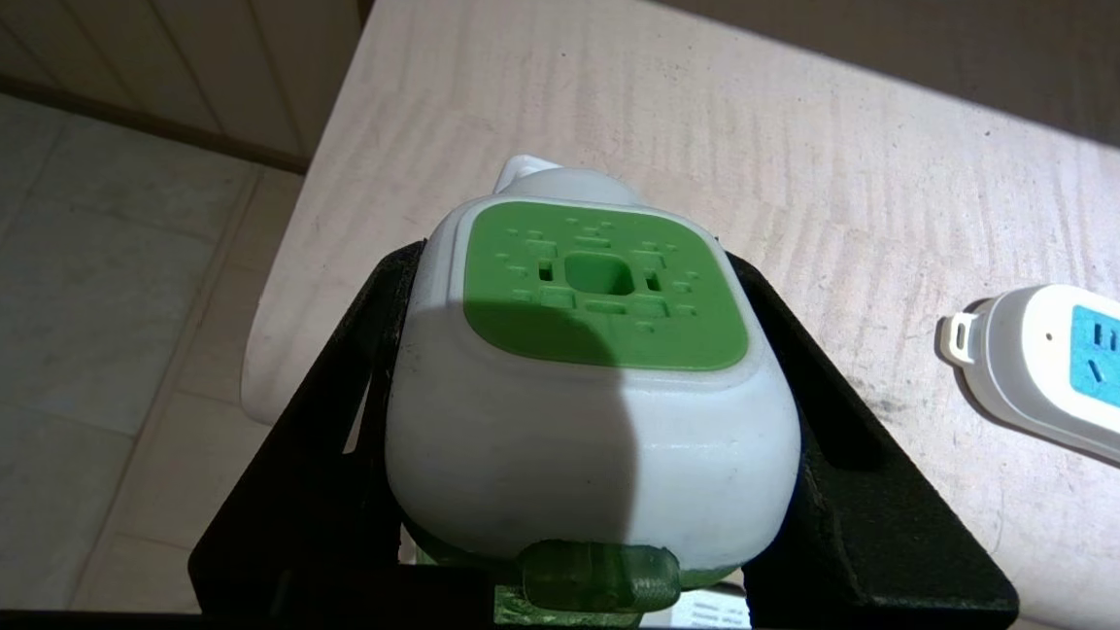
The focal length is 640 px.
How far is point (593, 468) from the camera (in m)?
0.066
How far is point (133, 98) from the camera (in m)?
0.982
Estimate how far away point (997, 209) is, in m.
0.275
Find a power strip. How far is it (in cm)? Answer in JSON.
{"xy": [1043, 367], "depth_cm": 22.3}
